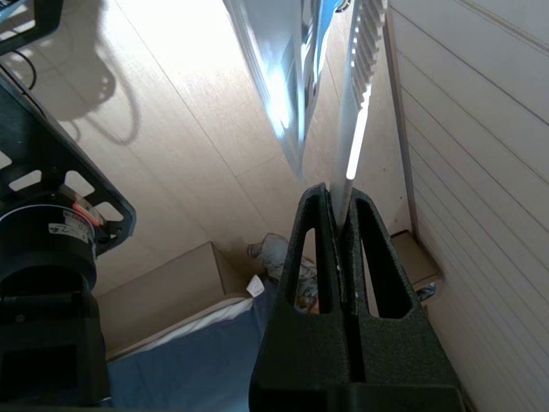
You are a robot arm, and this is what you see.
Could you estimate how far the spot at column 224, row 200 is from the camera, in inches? ~52.7 in
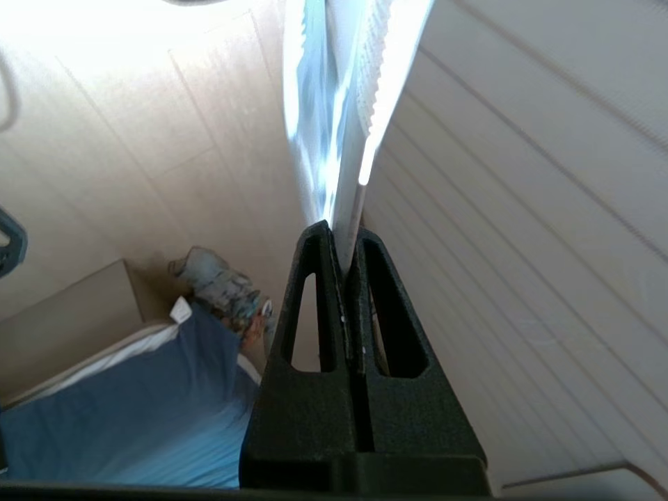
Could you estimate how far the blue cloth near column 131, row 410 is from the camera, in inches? ~41.6 in
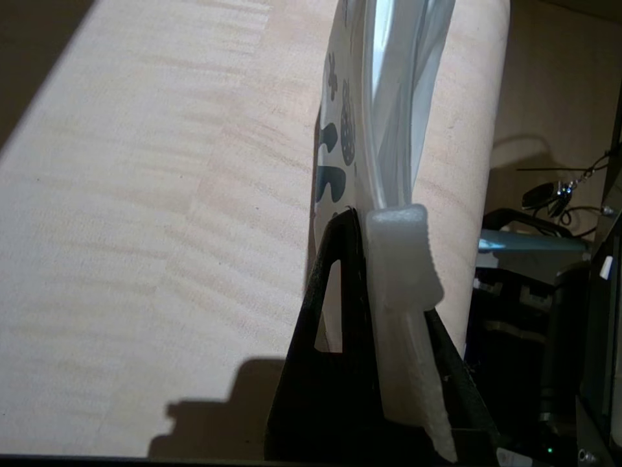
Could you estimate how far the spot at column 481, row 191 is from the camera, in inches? ~7.9 in
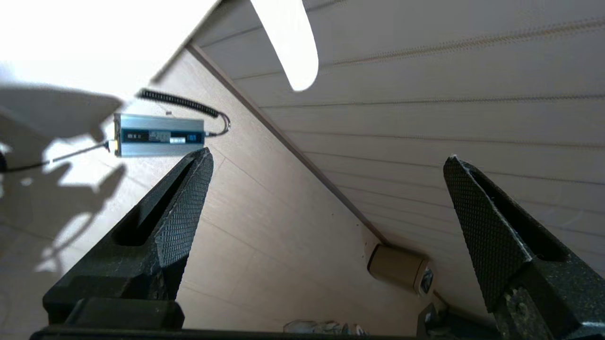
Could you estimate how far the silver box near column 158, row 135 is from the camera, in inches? ~31.8 in
